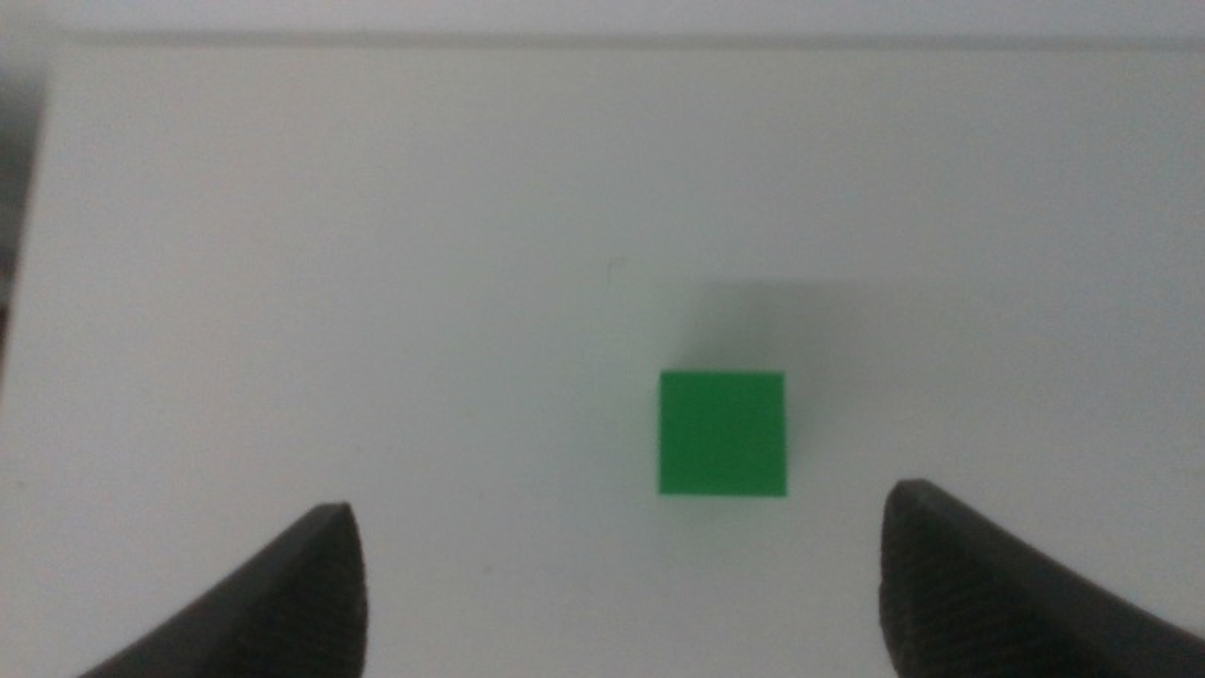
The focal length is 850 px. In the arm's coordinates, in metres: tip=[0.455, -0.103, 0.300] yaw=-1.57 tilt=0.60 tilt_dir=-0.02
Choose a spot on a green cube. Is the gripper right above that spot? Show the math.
Green cube: pixel (722, 434)
Where the gripper would land: (611, 549)
Error right in the image ≈ 0.043 m
Error up in the image ≈ 0.043 m
Image right, in the arm's axes = (cos(yaw), sin(yaw)) = (cos(-1.57), sin(-1.57)) = (0.001, -1.000)
Image up, in the arm's axes = (-sin(yaw), cos(yaw)) = (1.000, 0.001)
Move = error right × image right + error up × image up = 0.043 × (0.001, -1.000) + 0.043 × (1.000, 0.001) = (0.043, -0.043) m
New position = tip + move = (0.455, -0.103) + (0.043, -0.043) = (0.498, -0.146) m
Distance to move = √(0.043² + (-0.043)²) = 0.061 m
Lined up (within 0.02 m)? 0.061 ≥ 0.02, so no
